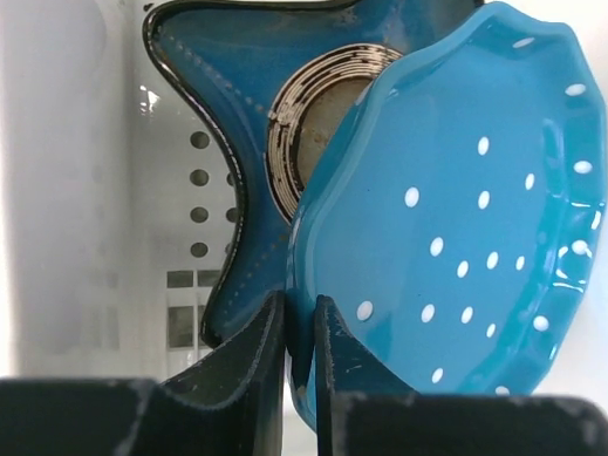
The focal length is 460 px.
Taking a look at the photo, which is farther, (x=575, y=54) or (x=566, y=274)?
(x=566, y=274)

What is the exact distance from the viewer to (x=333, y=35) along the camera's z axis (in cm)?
21.1

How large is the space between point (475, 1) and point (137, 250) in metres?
0.20

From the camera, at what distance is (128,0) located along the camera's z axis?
19.1 cm

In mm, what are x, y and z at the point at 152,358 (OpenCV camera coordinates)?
(-79, 68, 239)

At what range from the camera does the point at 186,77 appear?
0.626ft

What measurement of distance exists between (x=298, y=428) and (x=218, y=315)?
0.369 feet

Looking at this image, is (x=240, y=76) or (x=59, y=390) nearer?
(x=59, y=390)

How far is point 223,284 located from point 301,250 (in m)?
0.09

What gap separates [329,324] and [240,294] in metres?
0.11

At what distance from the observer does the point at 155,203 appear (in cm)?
22.5

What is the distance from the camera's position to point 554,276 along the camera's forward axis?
238 millimetres

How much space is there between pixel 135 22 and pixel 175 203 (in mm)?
80

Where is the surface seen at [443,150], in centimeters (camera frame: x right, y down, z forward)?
(5.5, -3.0, 17.9)

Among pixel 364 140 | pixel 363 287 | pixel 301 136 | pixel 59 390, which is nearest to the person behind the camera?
pixel 59 390

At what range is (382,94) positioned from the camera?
5.60 inches

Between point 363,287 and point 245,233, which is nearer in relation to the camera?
point 363,287

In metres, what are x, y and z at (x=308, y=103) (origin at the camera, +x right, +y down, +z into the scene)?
(0.002, -0.060, 0.225)

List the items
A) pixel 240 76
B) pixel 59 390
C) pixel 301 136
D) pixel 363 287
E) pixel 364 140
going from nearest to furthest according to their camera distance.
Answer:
pixel 59 390 < pixel 364 140 < pixel 363 287 < pixel 240 76 < pixel 301 136

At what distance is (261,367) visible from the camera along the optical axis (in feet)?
0.30

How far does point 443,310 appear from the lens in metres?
0.20

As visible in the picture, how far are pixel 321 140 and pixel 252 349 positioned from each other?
153 mm

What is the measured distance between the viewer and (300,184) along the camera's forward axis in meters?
0.23
